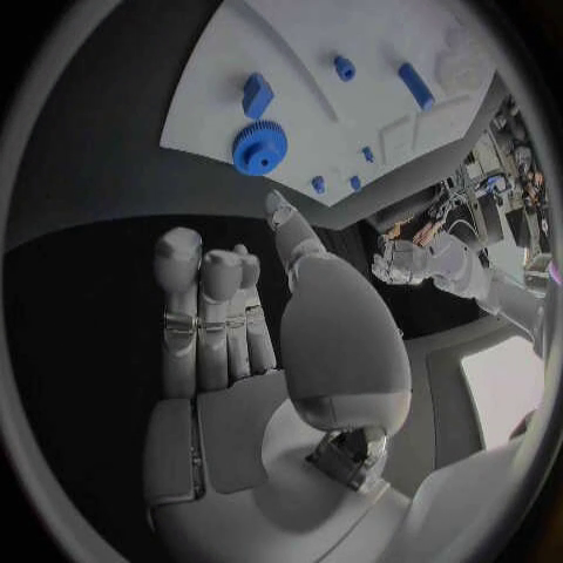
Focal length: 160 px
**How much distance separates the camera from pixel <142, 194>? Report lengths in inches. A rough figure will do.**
6 inches

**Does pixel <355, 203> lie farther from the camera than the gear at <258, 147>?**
Yes

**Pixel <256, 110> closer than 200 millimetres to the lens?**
Yes

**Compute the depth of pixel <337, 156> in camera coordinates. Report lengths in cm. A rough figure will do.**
20 centimetres

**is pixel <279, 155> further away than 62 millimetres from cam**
Yes

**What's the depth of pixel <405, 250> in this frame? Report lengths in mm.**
359 millimetres

